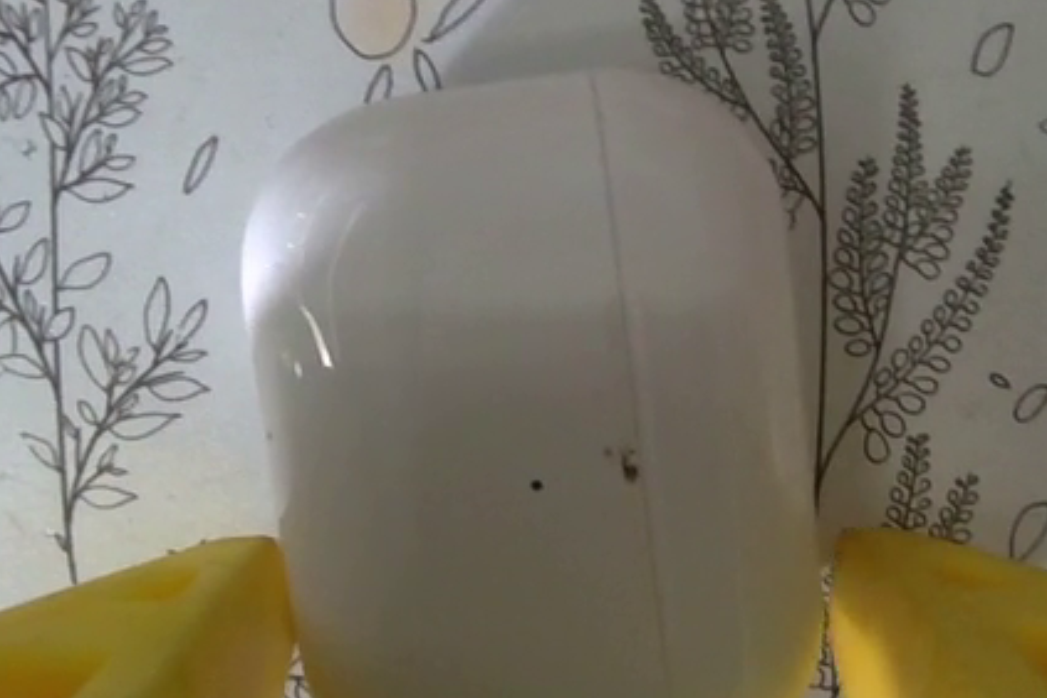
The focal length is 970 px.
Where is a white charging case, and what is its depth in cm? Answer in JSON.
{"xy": [523, 315], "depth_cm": 7.7}
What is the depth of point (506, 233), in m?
0.08
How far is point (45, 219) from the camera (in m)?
0.09
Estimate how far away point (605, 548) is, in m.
0.08
